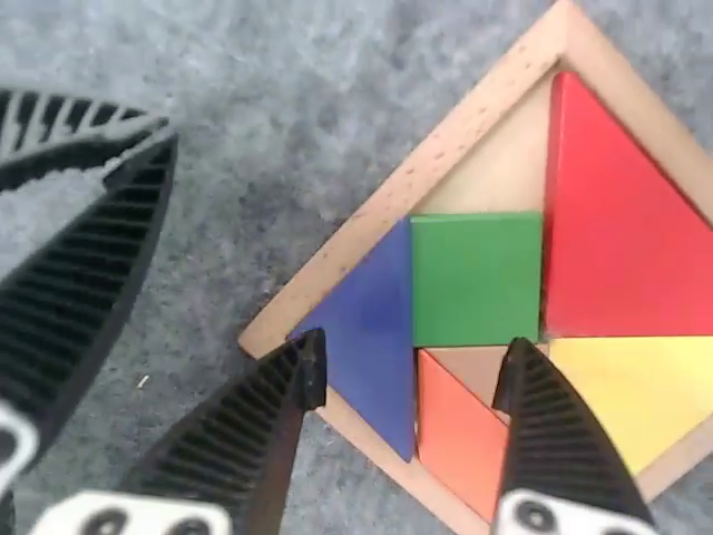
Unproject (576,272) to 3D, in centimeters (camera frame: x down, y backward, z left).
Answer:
(0.3, -13.5, -6.0)

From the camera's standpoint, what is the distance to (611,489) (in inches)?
3.07

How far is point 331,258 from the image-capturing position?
0.453 feet

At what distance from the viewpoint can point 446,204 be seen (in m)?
0.14

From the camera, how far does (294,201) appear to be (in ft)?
0.46

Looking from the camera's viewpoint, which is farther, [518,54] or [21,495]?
[21,495]

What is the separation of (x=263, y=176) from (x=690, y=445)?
142 millimetres

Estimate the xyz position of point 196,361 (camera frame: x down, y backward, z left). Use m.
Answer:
(0.030, -0.149, 0.045)

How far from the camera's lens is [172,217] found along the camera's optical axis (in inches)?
5.57

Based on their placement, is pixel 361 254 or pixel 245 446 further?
pixel 361 254

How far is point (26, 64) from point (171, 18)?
0.135 ft

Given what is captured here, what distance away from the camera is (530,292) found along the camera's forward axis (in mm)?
136

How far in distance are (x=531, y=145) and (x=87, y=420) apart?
0.15 metres

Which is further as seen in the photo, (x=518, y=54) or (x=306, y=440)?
(x=306, y=440)

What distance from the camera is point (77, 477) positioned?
0.16 metres

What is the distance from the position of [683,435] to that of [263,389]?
0.395 ft

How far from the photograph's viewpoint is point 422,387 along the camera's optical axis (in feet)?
0.47
